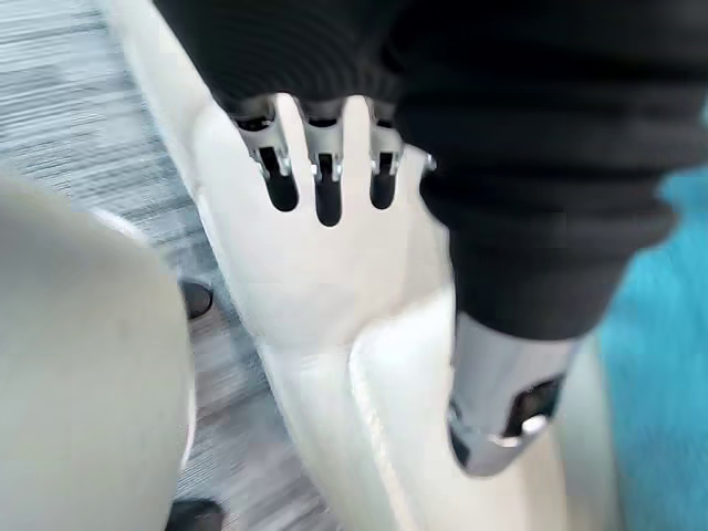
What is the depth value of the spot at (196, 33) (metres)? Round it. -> Looks like 0.06 meters.
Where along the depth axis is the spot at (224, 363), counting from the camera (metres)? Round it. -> Maybe 0.59 meters.
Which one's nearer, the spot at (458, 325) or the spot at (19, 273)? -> The spot at (458, 325), it seems.
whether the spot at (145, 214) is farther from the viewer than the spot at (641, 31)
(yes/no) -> yes
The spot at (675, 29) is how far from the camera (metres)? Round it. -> I'd estimate 0.04 meters.
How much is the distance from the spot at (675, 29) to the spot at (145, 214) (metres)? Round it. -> Somewhere around 0.69 meters.
